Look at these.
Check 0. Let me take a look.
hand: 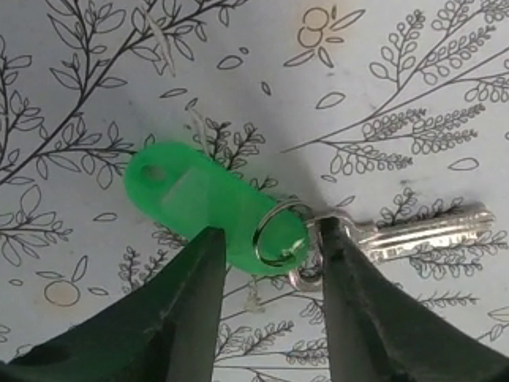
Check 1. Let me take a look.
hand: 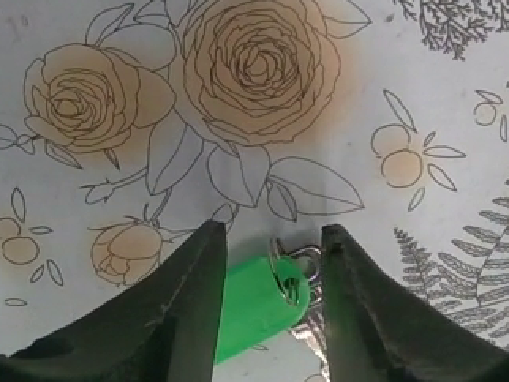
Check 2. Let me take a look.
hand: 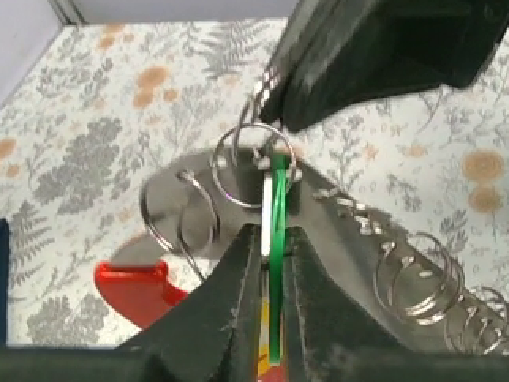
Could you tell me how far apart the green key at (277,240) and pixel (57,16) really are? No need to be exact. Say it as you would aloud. nine hundred eighty millimetres
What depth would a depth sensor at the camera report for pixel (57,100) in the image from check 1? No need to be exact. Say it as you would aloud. one hundred forty-three millimetres
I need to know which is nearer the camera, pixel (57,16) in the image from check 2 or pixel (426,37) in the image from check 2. pixel (426,37) in the image from check 2
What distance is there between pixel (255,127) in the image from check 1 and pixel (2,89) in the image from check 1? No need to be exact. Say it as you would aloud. fifty-nine millimetres
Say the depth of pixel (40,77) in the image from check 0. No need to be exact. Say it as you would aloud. one hundred thirty-one millimetres
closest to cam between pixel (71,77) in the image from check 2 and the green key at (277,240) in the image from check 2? the green key at (277,240) in the image from check 2
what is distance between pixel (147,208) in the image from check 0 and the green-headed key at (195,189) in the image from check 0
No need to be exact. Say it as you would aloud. thirteen millimetres
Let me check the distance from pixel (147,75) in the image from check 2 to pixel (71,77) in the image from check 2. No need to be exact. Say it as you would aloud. one hundred twenty-nine millimetres
